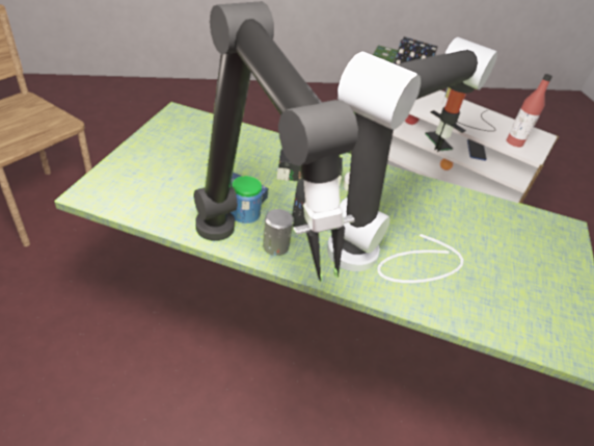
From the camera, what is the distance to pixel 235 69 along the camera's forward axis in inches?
36.05

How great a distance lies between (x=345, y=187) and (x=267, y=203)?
0.884 feet

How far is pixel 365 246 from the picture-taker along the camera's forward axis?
1218 millimetres

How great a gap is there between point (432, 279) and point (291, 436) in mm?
816

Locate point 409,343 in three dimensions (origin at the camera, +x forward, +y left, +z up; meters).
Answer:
(2.037, -0.482, -0.515)

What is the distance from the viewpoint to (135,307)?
2.008 metres

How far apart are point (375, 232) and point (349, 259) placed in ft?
0.386

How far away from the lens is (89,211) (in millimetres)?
1331

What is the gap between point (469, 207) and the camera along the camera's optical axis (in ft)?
5.111

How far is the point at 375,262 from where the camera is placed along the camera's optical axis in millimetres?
1308

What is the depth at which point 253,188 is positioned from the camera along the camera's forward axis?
131.3 centimetres

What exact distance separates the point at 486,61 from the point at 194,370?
1.445m

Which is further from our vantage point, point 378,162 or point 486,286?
point 486,286

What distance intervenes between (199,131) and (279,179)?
1.211 feet

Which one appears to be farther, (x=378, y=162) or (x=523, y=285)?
(x=523, y=285)

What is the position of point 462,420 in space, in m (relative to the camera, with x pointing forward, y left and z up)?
(1.803, -0.630, -0.751)

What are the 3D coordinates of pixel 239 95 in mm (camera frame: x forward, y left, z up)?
(968, 115, 256)

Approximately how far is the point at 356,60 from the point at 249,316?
137.8 cm

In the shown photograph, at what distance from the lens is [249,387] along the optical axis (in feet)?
5.910

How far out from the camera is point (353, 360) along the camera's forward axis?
6.374 ft
